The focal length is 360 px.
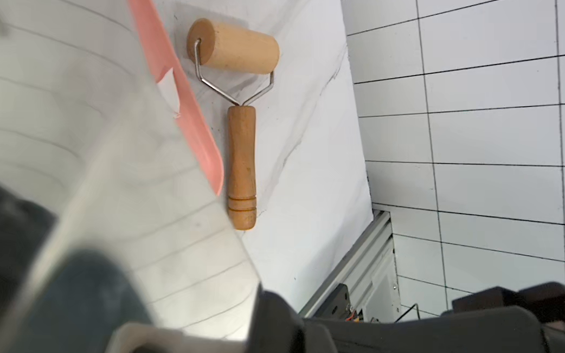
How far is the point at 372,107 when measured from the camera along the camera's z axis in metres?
0.654

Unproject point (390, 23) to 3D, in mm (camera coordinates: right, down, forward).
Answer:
(166, -227, 580)

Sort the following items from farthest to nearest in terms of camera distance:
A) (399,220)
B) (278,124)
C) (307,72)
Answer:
(399,220) > (307,72) > (278,124)

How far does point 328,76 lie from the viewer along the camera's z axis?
0.562m

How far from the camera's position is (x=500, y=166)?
1.981 ft

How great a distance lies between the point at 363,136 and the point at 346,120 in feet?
0.261

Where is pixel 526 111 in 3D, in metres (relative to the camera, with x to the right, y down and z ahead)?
(0.334, -0.089, 0.554)

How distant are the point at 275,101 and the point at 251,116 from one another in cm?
7.4

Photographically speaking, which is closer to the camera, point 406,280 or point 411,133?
point 411,133

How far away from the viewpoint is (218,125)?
0.370m

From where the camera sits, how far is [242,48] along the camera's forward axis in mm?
338

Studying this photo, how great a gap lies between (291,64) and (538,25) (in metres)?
0.318

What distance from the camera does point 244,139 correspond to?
0.381 meters

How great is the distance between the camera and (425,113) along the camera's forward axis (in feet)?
2.035

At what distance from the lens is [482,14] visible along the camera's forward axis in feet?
1.723

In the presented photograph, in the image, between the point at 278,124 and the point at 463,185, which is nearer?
the point at 278,124

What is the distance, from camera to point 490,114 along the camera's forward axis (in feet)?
1.891

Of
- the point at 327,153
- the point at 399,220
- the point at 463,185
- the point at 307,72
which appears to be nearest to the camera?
the point at 307,72

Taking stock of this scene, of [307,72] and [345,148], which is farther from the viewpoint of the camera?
[345,148]

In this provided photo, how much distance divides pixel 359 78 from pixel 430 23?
132mm

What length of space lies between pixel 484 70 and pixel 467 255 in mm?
304

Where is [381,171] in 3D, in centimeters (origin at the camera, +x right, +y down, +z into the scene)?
(17.6, -1.3, 70.1)

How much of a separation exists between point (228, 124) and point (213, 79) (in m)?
0.047
